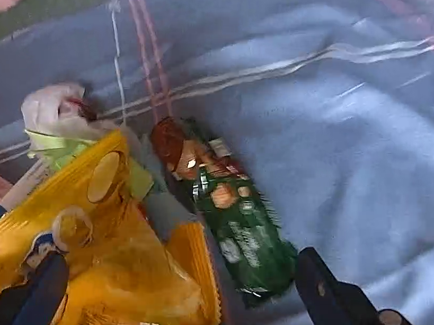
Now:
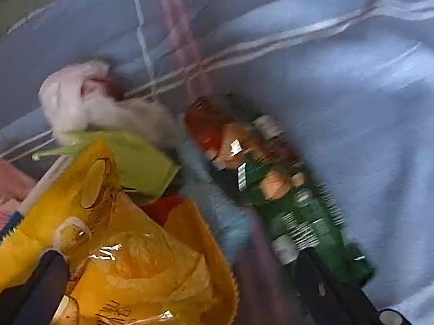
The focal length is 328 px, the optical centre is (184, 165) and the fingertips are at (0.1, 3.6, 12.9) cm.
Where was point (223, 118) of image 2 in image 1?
[183, 136]
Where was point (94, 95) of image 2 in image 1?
[69, 114]
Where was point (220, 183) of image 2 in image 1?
[176, 192]
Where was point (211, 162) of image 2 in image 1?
[170, 173]
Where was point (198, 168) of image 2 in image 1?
[160, 179]
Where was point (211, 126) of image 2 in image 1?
[171, 142]
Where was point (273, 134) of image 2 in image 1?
[225, 154]
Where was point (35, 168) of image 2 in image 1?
[12, 173]
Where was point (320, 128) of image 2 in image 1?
[268, 153]
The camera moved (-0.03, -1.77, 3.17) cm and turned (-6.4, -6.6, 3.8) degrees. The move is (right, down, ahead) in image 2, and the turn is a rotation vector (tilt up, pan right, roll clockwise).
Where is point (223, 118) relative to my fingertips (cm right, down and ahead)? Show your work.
In image 1: (183, 136)
Lens distortion: small
With the camera's turn undone = (183, 136) rotated by (6.4, 6.6, -3.8) degrees = (218, 97)
Parallax in y = 97 − 118 = -21 px
Pixels from centre = 97 − 165 = -68 px
Depth = (focal length × move down − pixels from centre × move ahead) ÷ parallax = (328 × (-1.77) − (-68) × 3.17) ÷ (-21) = (-580.56 − (-215.56)) ÷ (-21) = -365 ÷ (-21) = 17.4 cm
Right of the camera = (x − centre x) × depth ÷ focal length = (223 − 184) × 17.4 ÷ 328 = 2.1 cm
Down from the camera = (y − centre y) × depth ÷ focal length = (118 − 165) × 17.4 ÷ 328 = -2.5 cm
Offset = (right, down, depth) − fingertips = (2.1, -2.5, 17.4) − (0.1, 3.6, 12.9) = (2.0, -6.1, 4.5) cm
Between the fingers? no
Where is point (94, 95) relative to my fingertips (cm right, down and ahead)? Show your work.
In image 1: (69, 114)
Lens distortion: too large to triangulate
Depth ≈ 22.9 cm
Right of the camera ≈ -6.6 cm
Down from the camera ≈ -5.2 cm
Offset = (right, down, depth) − fingertips = (-6.6, -5.2, 22.9) − (0.1, 3.6, 12.9) = (-6.7, -8.8, 10.0) cm
Between the fingers? no
